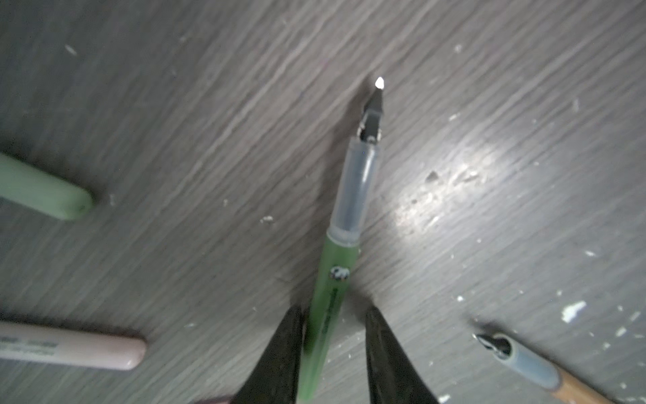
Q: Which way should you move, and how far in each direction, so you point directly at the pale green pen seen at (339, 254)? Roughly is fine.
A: 0 cm right and 4 cm up
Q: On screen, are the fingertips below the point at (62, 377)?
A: no
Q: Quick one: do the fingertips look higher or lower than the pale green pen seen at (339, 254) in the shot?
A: lower
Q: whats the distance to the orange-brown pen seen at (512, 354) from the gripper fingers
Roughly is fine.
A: 7 cm
